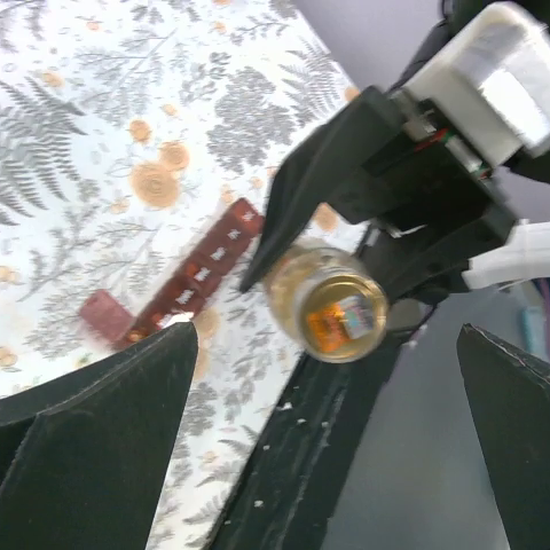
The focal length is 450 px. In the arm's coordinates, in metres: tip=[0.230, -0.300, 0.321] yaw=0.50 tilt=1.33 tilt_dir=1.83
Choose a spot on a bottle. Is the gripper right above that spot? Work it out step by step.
Bottle: at (325, 303)
Spot straight below the gripper: (72, 395)
Offset right in the image ≈ 0.020 m
Offset up in the image ≈ 0.020 m
Image right, in the arm's axes = (cos(yaw), sin(yaw)) = (cos(0.50), sin(0.50)) = (0.878, 0.479)
Image up, in the arm's axes = (-sin(yaw), cos(yaw)) = (-0.479, 0.878)
Move = offset right × image right + offset up × image up = 0.020 × (0.878, 0.479) + 0.020 × (-0.479, 0.878) = (0.008, 0.027) m
Goal = tip + move = (0.230, -0.300) + (0.008, 0.027) = (0.238, -0.273) m
Distance to move = √(0.008² + 0.027²) = 0.028 m
Lined up (within 0.02 m)? 0.028 ≥ 0.02, so no
